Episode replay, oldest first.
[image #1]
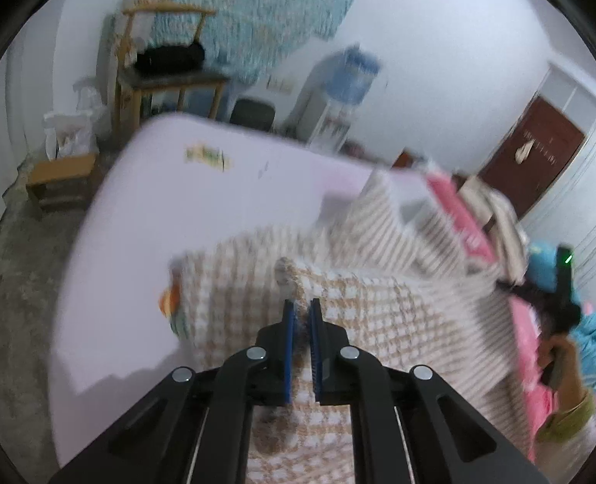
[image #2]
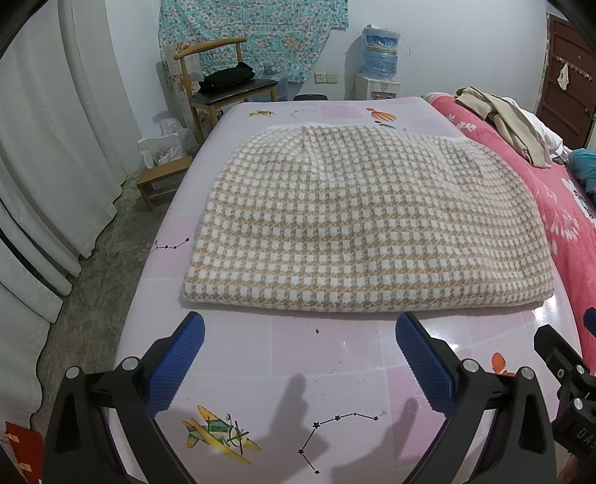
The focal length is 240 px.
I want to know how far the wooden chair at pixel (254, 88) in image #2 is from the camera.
Around 0.965 metres.
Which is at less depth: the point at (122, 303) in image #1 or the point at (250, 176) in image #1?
Should be the point at (122, 303) in image #1.
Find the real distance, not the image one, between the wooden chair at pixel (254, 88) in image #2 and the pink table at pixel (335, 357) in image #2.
It comes to 1.181 metres.
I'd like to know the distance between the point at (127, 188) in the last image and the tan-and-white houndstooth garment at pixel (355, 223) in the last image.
Best guess: 1.558 metres.
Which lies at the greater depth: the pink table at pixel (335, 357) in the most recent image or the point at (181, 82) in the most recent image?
The more distant is the point at (181, 82) in the most recent image.
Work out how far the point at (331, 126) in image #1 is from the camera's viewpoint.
Roughly 1.383 metres from the viewpoint.
